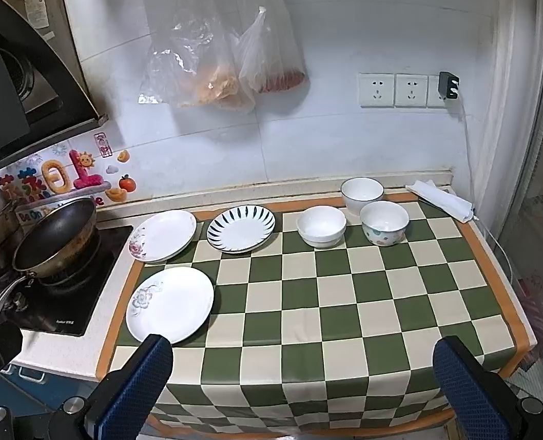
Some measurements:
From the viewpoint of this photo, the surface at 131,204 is 988 millimetres away.
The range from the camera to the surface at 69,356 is 599 millimetres.
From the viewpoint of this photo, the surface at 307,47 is 676 millimetres away.
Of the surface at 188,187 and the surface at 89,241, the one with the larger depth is the surface at 188,187.
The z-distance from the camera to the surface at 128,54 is 686 millimetres.
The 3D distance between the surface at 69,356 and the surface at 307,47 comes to 927 millimetres.
